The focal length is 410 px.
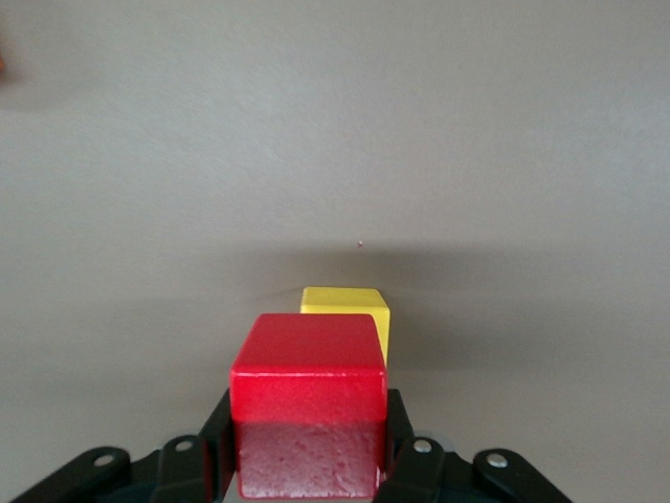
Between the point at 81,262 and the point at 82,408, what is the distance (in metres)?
0.102

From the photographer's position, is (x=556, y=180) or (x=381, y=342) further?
(x=556, y=180)

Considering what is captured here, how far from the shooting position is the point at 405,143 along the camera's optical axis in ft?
0.836

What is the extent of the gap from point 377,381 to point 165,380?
19.7cm

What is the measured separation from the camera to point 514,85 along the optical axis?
0.821ft

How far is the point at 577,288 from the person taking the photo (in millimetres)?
275

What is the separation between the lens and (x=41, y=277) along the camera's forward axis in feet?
0.851

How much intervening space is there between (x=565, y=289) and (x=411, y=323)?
108mm

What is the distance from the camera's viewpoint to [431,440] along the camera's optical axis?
11.7 centimetres

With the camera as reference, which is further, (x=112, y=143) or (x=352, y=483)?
(x=112, y=143)

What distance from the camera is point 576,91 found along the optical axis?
0.252 meters

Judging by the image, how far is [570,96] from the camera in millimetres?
252

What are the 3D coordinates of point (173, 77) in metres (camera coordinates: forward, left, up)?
(0.243, 0.099, 0.108)

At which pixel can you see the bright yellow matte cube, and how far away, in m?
(345, 298), 0.242 m

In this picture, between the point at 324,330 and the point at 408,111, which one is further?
the point at 408,111

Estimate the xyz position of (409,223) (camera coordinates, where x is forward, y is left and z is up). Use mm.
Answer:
(263, -46, 21)

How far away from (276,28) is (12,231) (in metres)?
0.208

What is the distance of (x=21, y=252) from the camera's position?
25.6 cm

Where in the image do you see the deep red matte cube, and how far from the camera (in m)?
(310, 402), 0.131 m
